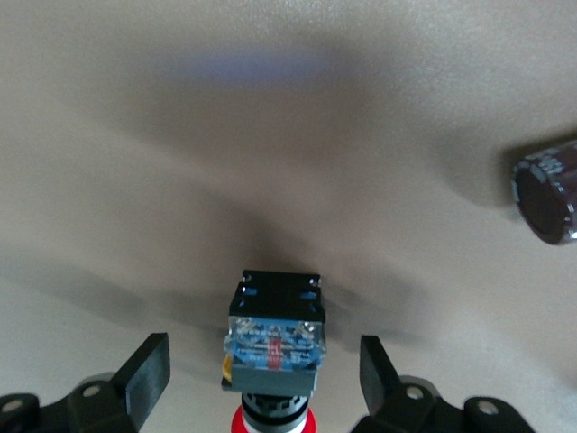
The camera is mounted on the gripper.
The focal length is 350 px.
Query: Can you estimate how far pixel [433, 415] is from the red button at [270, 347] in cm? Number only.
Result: 5.6
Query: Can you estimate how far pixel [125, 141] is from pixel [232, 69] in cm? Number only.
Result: 4.6
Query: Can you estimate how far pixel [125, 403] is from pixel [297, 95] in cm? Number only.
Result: 11.5
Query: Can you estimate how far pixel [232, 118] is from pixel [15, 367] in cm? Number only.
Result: 17.7
